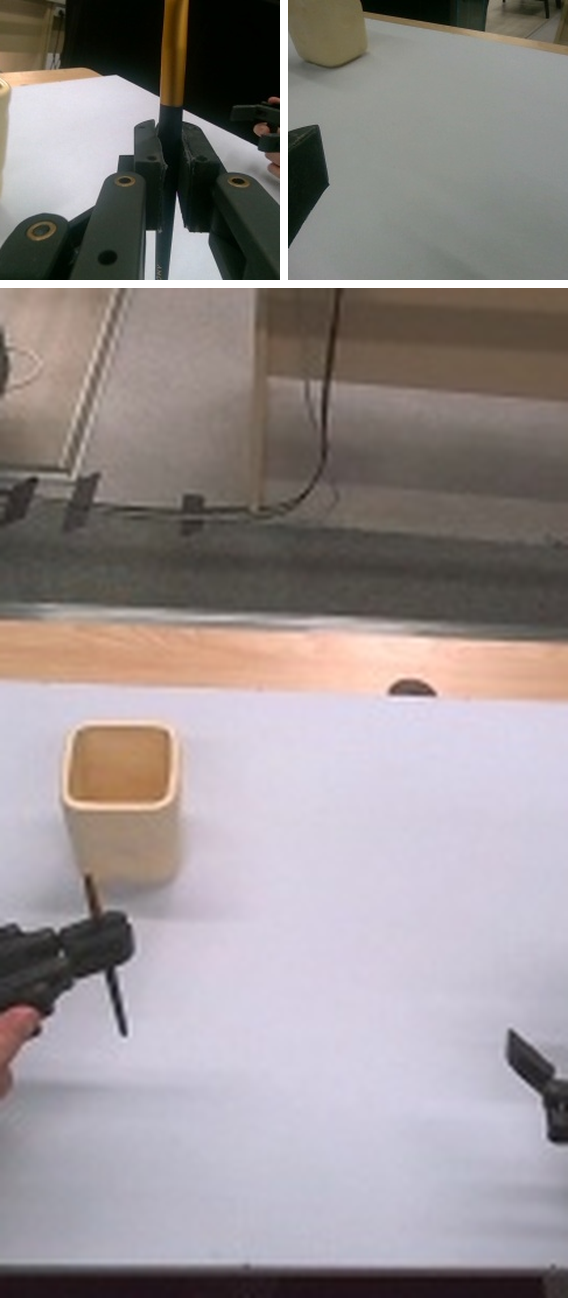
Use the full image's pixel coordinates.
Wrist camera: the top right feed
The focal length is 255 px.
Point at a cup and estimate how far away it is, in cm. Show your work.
Position in the image: (327, 29)
Edge pixels: (289, 33), (366, 33)
Span in the image = 366 - 289 = 77 px
Physical span ≈ 10.1 cm
Depth = focal length · physical span / span in the image = 255 · 10.1 / 77 = 33.4 cm
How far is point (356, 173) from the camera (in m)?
0.201
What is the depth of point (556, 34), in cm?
144.6
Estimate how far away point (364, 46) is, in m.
0.375
